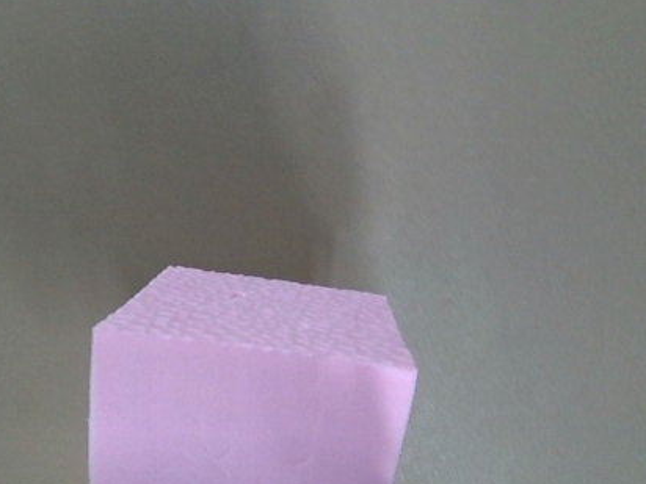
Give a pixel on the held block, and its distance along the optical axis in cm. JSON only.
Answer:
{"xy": [246, 451], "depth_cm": 10.9}

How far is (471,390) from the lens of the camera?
9.17 inches

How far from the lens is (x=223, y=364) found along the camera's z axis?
10.7cm

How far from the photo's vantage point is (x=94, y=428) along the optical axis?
0.357 ft

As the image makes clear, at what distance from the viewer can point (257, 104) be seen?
22.3cm

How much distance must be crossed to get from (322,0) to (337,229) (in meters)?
0.082

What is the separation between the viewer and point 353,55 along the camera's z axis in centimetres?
22.4

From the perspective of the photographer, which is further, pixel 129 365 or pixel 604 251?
pixel 604 251

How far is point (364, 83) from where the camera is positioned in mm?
224

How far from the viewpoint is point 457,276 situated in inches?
9.05

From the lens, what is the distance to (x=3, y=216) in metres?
0.222

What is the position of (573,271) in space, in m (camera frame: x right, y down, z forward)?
(0.093, 0.011, 0.231)

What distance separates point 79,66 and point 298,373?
166 millimetres

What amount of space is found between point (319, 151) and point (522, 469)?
0.479 feet

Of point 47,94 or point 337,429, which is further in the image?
point 47,94

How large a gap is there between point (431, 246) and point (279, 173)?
6.3cm

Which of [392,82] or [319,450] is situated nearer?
[319,450]

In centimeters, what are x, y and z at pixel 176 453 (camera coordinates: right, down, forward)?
(-2.7, 3.9, 10.9)
